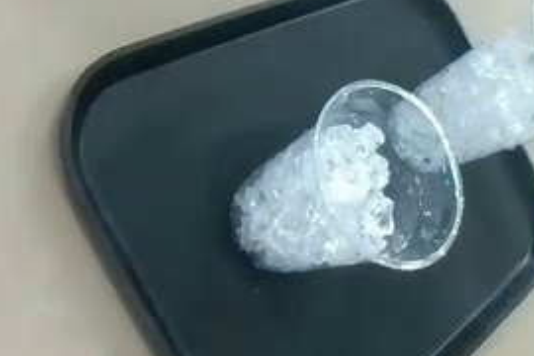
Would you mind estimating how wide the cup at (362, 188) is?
~11.1 centimeters
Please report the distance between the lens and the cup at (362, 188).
~35.0 centimeters
